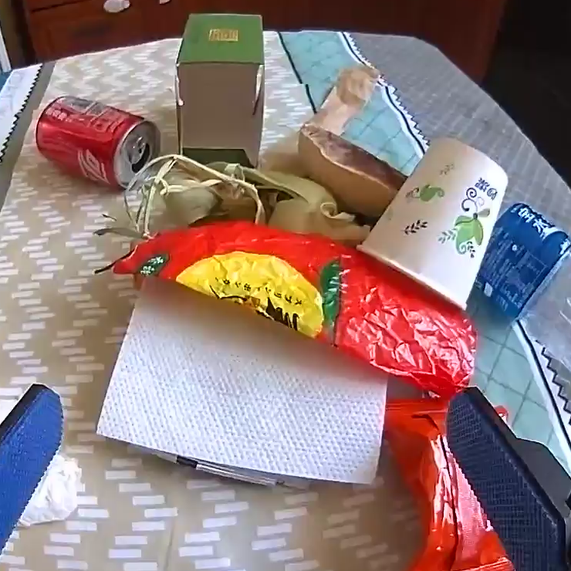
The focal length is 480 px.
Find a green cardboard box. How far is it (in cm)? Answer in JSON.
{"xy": [219, 71], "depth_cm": 30.0}
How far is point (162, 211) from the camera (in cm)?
29.6
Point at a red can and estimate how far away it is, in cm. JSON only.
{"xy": [95, 141], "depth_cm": 32.2}
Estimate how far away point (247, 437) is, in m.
0.21
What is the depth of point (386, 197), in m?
0.29
